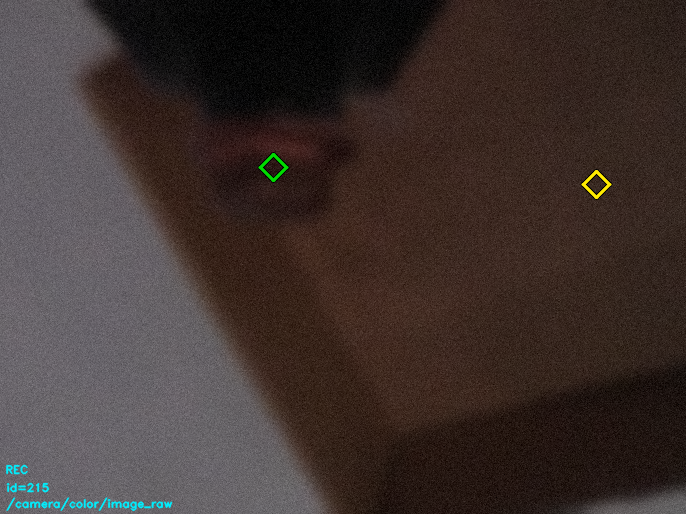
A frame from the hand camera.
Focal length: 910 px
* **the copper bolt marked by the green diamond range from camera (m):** 0.10
